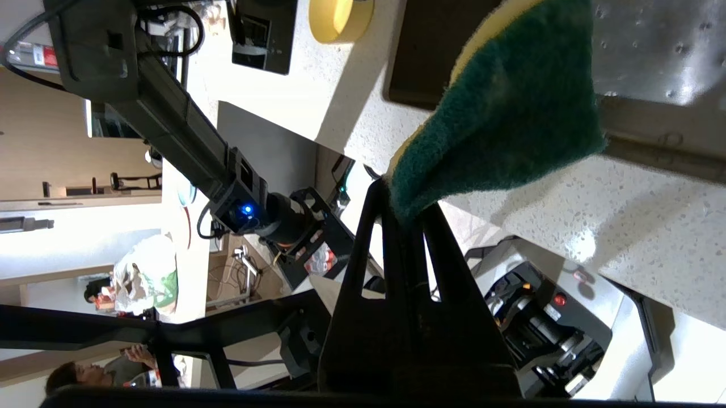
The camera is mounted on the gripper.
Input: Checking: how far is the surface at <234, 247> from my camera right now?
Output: Looks like 332.2 centimetres.
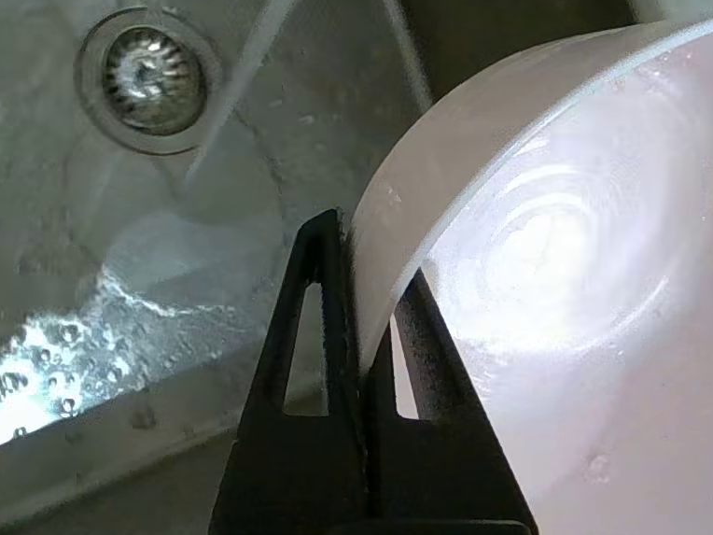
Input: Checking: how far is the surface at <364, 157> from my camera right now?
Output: Looks like 52.9 centimetres.
